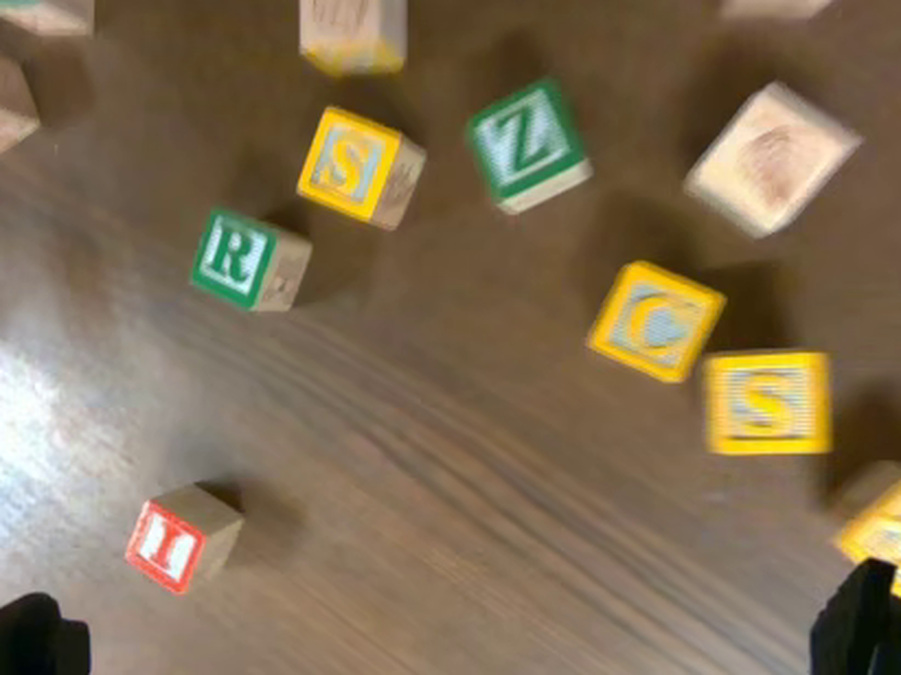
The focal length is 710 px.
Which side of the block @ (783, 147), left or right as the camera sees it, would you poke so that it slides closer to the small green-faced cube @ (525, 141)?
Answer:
Right.
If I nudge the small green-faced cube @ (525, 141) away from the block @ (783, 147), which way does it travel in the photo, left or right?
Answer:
Left.
